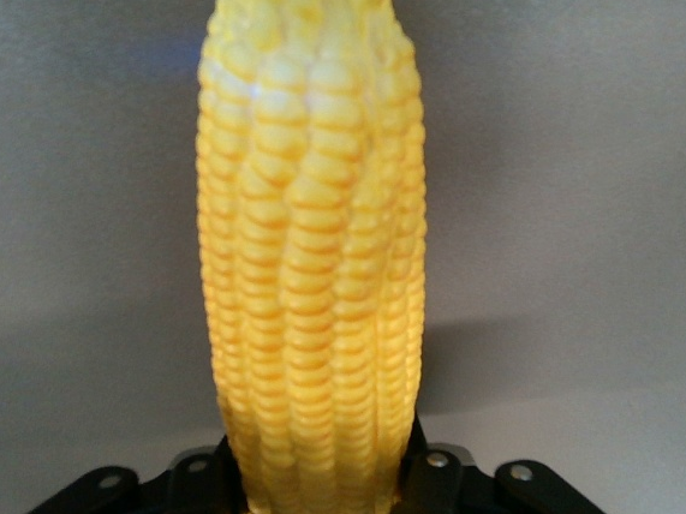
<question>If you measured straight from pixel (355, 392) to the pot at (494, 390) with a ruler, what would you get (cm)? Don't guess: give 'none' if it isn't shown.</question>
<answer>none</answer>
<question>Does the gap between the lens and the corn at (316, 237) exceed 6 centimetres? Return a boolean. Don't guess: give 'none' if it isn't shown.</question>
<answer>true</answer>
<question>Report the depth value at pixel (529, 137). Use cm.</question>
<answer>~10.6 centimetres</answer>
